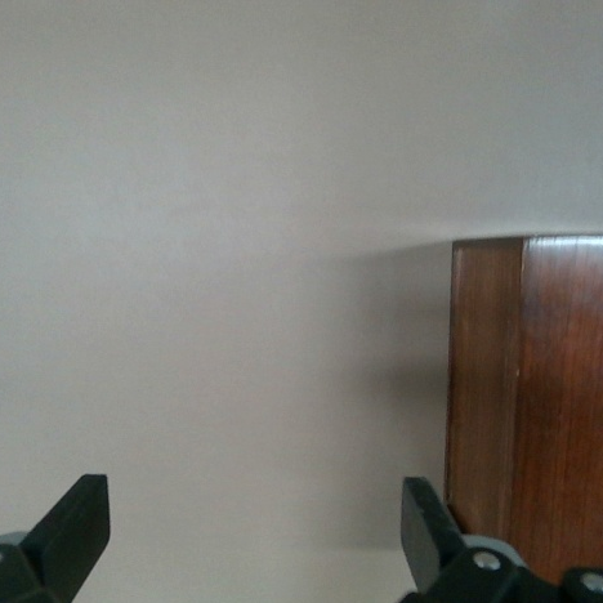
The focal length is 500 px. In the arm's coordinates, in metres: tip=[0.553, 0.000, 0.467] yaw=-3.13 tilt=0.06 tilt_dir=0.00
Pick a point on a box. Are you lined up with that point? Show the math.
Box: at (577, 412)
Spot straight below the gripper: (301, 331)
Gap right in the picture ≈ 0.237 m
Gap up in the picture ≈ -0.046 m
Picture right, in the arm's axes = (cos(yaw), sin(yaw)) = (cos(-3.13), sin(-3.13)) = (-1.000, -0.012)
Picture up, in the arm's axes = (-sin(yaw), cos(yaw)) = (0.012, -1.000)
Move = gap right × picture right + gap up × picture up = 0.237 × (-1.000, -0.012) + (-0.046) × (0.012, -1.000) = (-0.238, 0.043) m
Target = tip + move = (0.553, 0.000) + (-0.238, 0.043) = (0.315, 0.043) m
Distance to move = √((-0.238)² + 0.043²) = 0.242 m
Lined up (within 0.02 m)? 0.242 ≥ 0.02, so no
